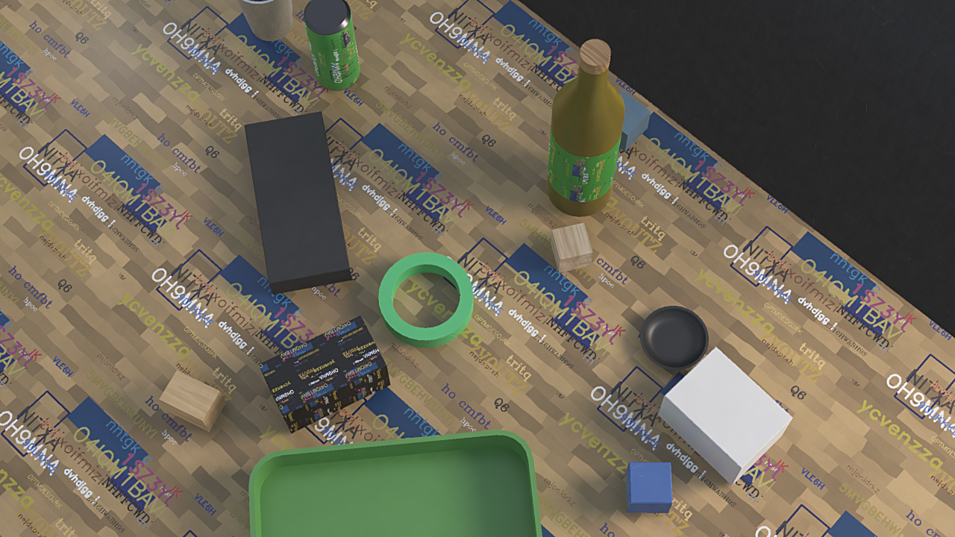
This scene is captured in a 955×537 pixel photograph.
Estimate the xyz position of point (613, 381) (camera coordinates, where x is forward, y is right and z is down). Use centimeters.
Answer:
(167.0, 14.9, 12.4)

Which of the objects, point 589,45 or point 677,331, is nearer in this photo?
point 589,45

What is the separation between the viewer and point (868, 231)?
7.534ft

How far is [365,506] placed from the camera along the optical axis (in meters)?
1.616

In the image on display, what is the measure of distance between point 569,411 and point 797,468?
25.0 cm

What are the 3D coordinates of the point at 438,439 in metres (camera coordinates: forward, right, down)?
(1.598, -0.041, 0.179)

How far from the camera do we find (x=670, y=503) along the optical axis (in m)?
1.574

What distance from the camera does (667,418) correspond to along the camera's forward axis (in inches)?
64.48

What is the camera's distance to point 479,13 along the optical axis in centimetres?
185.3

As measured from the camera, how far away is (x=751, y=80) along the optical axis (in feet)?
7.292

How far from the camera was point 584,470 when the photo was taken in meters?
1.632

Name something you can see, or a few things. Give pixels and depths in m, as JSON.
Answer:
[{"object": "block", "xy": [648, 488], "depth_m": 1.579}]

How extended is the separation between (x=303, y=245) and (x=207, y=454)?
0.252 metres

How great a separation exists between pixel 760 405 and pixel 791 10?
2.164ft

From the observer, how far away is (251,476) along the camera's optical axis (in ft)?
5.201

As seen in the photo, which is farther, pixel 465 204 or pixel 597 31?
pixel 597 31

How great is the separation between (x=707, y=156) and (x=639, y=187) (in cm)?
9.0

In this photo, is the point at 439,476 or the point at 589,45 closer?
the point at 589,45
